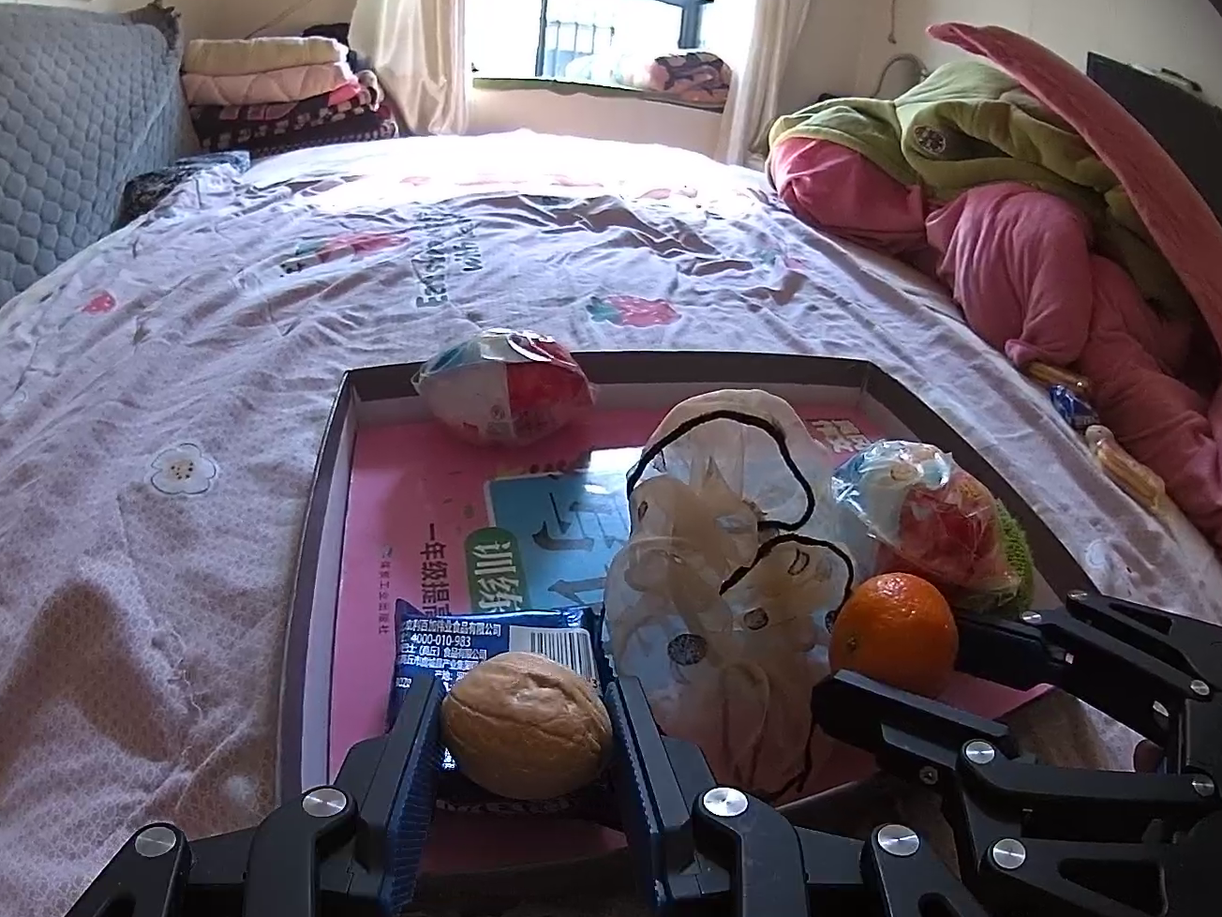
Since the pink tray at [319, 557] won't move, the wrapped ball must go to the left in the image to meet it.
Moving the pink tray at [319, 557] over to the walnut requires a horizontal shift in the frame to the right.
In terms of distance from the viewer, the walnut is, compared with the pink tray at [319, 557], closer.
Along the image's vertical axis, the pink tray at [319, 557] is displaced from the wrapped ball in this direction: down.
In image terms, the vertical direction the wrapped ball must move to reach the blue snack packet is down.
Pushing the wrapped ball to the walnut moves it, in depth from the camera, closer
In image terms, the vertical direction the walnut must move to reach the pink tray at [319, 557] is up.
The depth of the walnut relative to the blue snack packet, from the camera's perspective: closer.
